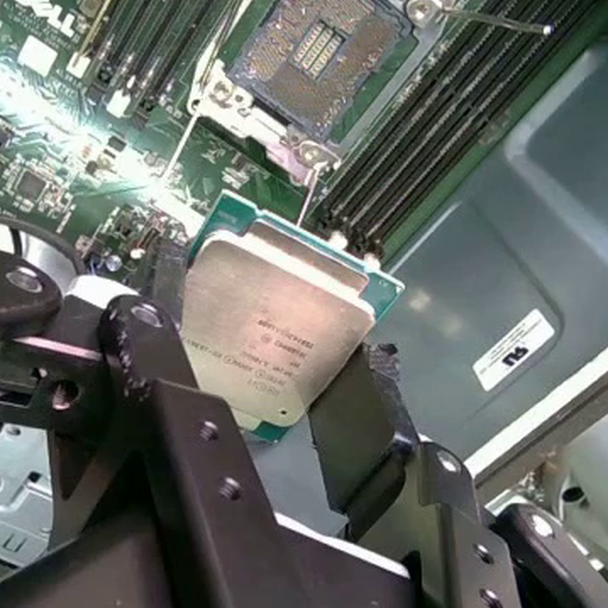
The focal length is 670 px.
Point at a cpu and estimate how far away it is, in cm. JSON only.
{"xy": [285, 326], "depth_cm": 14.5}
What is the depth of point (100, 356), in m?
0.11
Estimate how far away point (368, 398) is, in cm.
14.2
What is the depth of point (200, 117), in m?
0.29
